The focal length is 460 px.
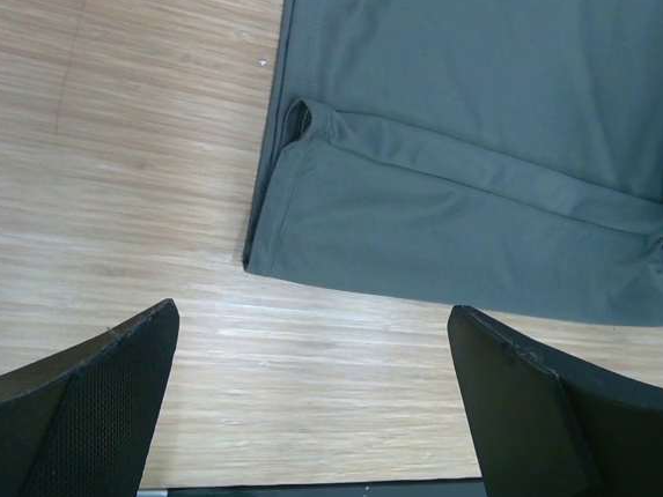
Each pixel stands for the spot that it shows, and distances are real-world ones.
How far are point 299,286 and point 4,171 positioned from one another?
0.626 ft

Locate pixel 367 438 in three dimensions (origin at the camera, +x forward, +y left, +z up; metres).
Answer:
(0.358, -0.028, -0.151)

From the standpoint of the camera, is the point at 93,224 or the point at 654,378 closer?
the point at 93,224

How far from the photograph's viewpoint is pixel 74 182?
0.269m

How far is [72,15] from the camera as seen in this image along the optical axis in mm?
255

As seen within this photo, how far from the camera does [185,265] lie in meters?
0.296

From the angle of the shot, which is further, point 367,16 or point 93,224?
point 367,16

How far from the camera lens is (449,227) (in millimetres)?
346

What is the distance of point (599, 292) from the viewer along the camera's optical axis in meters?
0.399

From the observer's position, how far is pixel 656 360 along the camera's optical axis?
439 mm

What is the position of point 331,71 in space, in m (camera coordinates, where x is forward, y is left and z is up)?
(0.302, 0.000, 0.118)

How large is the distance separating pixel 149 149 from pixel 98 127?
0.031m

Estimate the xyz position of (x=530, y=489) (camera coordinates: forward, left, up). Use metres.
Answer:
(0.093, -0.041, -0.050)

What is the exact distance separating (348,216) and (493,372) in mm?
215

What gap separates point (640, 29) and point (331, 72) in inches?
10.45

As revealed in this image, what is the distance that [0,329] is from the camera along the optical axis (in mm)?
270

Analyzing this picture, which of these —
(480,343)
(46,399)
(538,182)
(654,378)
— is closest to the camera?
(46,399)

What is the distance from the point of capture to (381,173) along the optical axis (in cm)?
32.1

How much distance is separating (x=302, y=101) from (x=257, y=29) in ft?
0.171

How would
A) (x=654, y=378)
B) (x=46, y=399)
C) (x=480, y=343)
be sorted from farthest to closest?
(x=654, y=378), (x=480, y=343), (x=46, y=399)

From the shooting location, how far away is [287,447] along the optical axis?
339 millimetres

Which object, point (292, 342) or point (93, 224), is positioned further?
point (292, 342)

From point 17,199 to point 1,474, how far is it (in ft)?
0.811
